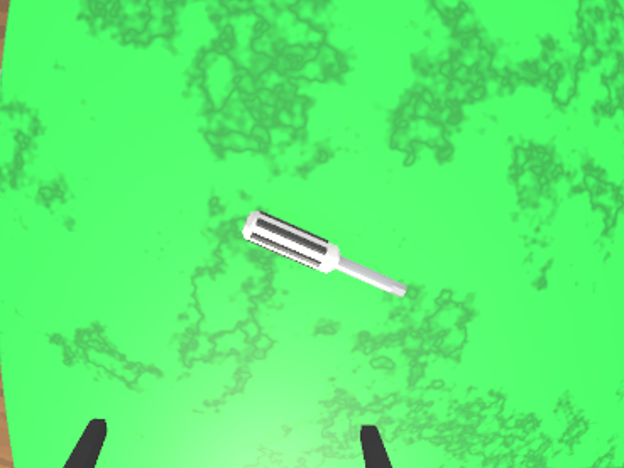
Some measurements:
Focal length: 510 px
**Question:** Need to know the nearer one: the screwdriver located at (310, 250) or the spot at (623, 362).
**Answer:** The screwdriver located at (310, 250)

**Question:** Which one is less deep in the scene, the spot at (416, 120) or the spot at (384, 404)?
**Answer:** The spot at (416, 120)

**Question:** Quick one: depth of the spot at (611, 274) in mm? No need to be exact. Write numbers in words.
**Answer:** Three hundred thirty-six millimetres

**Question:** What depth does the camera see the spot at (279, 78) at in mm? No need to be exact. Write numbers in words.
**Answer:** Two hundred eighty millimetres

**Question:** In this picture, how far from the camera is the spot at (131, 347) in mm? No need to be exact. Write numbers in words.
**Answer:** Three hundred thirty-two millimetres

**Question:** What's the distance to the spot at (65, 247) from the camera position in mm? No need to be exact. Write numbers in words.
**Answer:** Three hundred five millimetres

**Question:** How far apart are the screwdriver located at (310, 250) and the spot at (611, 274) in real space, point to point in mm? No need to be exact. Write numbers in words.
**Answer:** Two hundred thirty-two millimetres

